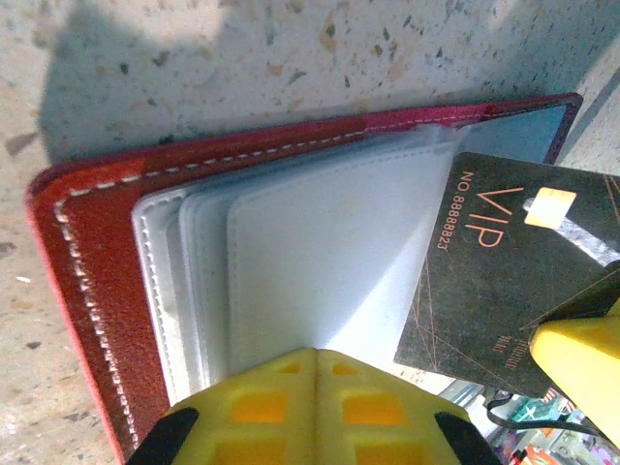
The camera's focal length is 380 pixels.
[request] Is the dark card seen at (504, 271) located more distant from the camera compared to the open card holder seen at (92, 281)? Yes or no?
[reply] Yes.
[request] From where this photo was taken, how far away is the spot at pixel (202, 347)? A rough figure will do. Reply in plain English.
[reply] The range from the camera to the spot at pixel (202, 347) is 7 centimeters.
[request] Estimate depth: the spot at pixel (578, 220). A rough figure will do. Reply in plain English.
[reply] Along the camera's viewing axis, the spot at pixel (578, 220) is 9 centimeters out.
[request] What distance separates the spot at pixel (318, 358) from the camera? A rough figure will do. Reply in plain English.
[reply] The z-distance from the camera to the spot at pixel (318, 358) is 8 centimeters.
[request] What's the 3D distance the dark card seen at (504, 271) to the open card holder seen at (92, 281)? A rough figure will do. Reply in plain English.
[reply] Measured point to point, the dark card seen at (504, 271) and the open card holder seen at (92, 281) are 10 centimeters apart.
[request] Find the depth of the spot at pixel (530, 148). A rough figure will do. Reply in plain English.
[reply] In camera coordinates, the spot at pixel (530, 148) has a depth of 12 centimeters.
